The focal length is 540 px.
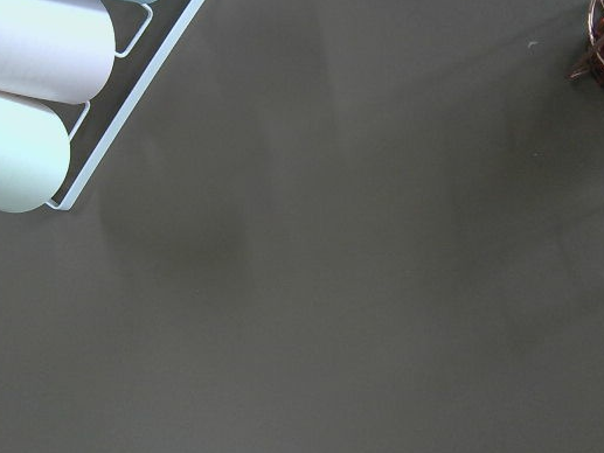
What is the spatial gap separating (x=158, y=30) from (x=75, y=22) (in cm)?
11.6

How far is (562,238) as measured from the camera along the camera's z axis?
14.60 inches

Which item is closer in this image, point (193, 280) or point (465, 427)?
point (465, 427)

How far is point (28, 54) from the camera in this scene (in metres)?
0.30

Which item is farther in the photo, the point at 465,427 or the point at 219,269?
the point at 219,269

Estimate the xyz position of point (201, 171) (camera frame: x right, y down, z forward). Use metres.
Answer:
(-0.077, -0.043, 0.414)

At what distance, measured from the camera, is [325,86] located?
1.318 ft

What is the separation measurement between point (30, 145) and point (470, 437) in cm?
33.9

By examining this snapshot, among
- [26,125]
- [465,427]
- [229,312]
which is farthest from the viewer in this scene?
[229,312]

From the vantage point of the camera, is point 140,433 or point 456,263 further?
point 140,433

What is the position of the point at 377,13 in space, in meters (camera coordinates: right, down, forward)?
(0.056, -0.156, 0.398)

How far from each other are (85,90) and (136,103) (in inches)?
3.56

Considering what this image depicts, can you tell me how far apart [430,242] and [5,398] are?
1.169 ft

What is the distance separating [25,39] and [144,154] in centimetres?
14.1

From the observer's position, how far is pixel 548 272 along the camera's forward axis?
371 mm

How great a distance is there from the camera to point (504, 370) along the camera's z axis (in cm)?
37.3

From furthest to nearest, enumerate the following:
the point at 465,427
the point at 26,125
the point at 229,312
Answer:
the point at 229,312, the point at 465,427, the point at 26,125

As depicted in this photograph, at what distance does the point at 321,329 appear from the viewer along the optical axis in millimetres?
394

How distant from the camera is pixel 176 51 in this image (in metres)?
0.42

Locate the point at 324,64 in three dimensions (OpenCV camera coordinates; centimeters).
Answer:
(1.6, -12.0, 40.3)

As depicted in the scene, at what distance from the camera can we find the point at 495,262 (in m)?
0.38

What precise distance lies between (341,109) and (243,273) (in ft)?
0.47

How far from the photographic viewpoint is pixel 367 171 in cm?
39.4
